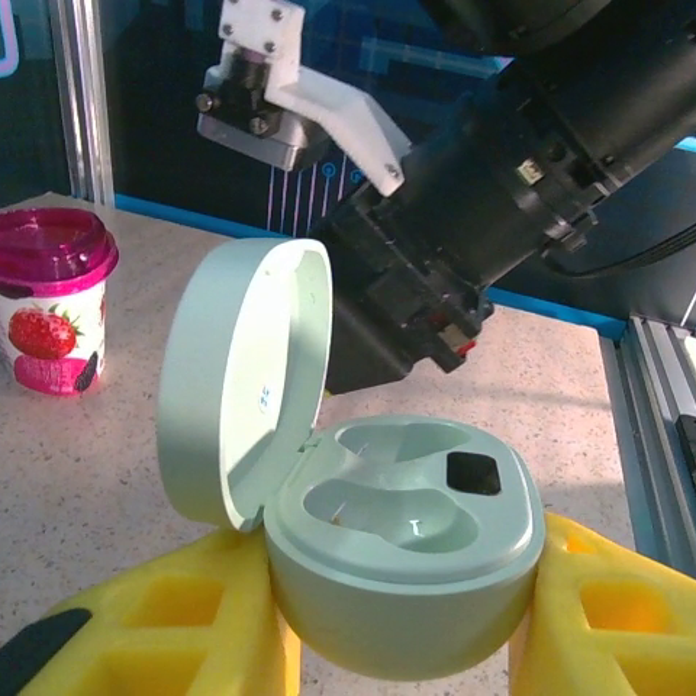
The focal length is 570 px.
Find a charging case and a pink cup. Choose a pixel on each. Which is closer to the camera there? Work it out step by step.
Charging case: at (403, 521), depth ~ 7.9 cm
Pink cup: at (39, 264), depth ~ 33.9 cm
Comparison: 7.9 < 33.9
Answer: charging case
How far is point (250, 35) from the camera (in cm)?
17.1
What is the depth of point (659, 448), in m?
0.476
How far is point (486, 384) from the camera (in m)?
0.505
